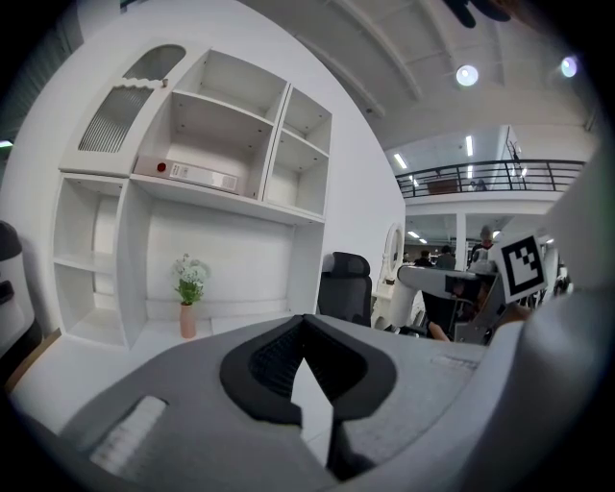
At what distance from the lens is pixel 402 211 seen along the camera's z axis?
193.2 cm

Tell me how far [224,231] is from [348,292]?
2.798 ft

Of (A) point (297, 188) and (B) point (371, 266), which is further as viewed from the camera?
(B) point (371, 266)

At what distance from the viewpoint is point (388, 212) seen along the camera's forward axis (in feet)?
5.24

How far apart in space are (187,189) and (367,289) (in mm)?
1207

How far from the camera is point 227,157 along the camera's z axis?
1.867 feet

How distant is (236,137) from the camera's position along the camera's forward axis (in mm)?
516

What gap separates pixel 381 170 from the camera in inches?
57.91

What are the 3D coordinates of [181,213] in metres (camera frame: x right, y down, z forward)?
(-0.518, -0.123, 0.488)

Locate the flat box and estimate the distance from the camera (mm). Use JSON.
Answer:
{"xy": [188, 174], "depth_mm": 316}

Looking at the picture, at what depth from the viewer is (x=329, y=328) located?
0.09m

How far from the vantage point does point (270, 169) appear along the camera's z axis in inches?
18.26

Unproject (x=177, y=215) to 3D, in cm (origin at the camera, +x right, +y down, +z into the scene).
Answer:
(-53.1, -11.5, 47.9)

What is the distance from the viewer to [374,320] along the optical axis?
1375 millimetres

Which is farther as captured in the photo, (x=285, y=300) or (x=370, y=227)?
(x=370, y=227)

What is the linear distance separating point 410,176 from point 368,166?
379.5cm

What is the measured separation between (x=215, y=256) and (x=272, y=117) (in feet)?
2.16
